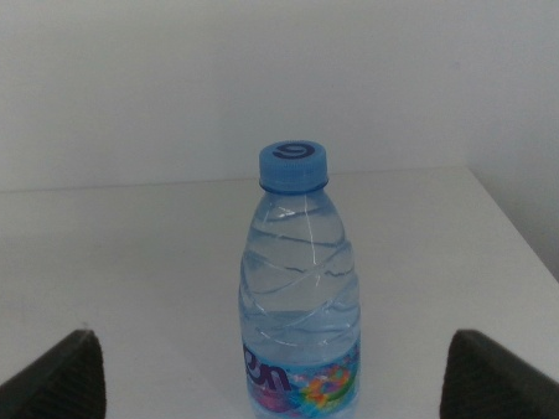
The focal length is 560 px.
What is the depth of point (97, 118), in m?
0.622
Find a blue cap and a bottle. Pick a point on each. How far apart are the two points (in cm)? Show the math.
Blue cap: pixel (291, 159), depth ≈ 24.8 cm
Bottle: pixel (300, 285), depth ≈ 26.6 cm
Offset across the image ≈ 5.8 cm
Depth offset = 26.6 - 24.8 = 1.8 cm
Distance = sqrt(offset across the image^2 + depth offset^2) = sqrt(5.8^2 + 1.8^2) = 6.1 cm
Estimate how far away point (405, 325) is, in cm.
40.3
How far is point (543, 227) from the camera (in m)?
0.667
